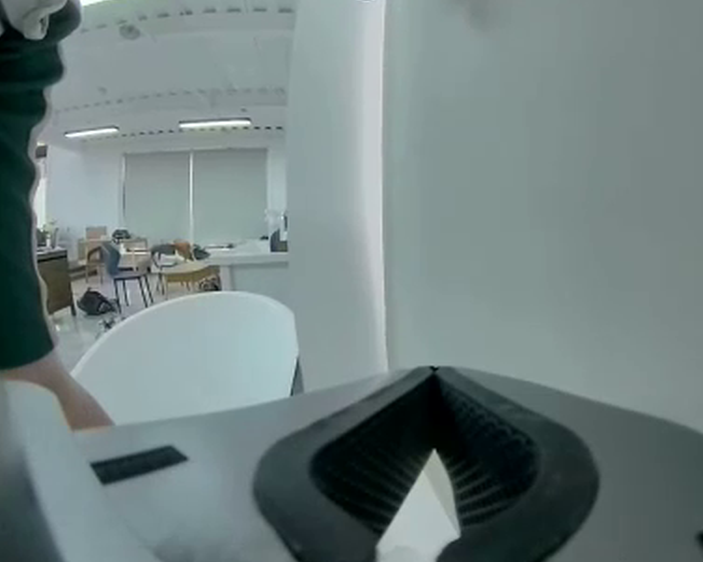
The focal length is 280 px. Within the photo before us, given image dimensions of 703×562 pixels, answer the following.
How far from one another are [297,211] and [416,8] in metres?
0.379

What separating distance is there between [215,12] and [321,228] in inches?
107.47

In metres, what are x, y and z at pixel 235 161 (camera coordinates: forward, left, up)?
(5.298, 2.361, 2.199)

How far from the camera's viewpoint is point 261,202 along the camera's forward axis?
550.2 centimetres

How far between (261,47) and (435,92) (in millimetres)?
3210

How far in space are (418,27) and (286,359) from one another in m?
0.900

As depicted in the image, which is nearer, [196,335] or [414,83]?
[414,83]

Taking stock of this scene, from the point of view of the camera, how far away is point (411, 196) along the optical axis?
0.354 m

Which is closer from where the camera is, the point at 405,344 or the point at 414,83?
the point at 414,83

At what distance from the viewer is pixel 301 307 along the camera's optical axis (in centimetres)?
55.5

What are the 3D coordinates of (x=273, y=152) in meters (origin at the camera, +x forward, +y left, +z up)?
(5.240, 1.622, 2.396)

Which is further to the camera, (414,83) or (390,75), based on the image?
(390,75)

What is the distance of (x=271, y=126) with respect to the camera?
486.7 cm

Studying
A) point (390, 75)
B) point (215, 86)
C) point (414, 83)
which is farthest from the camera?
point (215, 86)

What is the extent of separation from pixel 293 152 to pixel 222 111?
14.117 feet

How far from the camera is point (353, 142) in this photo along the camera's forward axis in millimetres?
480

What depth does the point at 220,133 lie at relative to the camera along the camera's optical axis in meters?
5.040

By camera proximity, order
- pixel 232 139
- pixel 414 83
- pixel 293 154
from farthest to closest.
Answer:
pixel 232 139 > pixel 293 154 > pixel 414 83

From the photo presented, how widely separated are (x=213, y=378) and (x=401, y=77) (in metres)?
1.132

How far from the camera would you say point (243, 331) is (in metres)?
1.079

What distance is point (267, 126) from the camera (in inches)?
191.84

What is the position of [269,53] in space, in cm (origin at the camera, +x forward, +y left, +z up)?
(247.6, 104.0, 230.5)

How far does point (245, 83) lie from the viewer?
10.423ft
